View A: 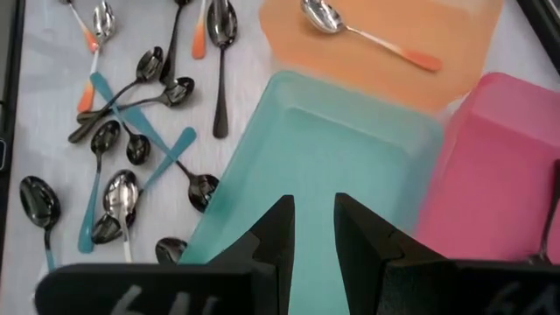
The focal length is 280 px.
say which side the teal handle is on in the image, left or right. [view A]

left

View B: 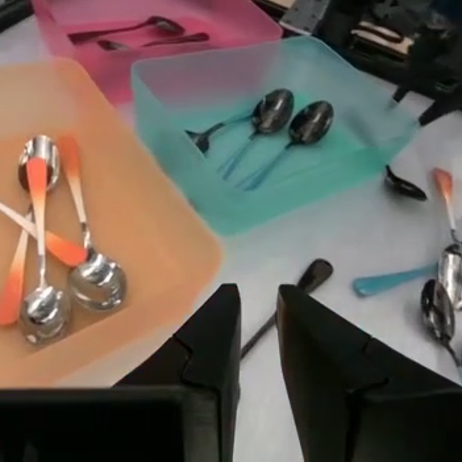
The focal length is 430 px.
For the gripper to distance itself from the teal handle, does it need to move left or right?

left

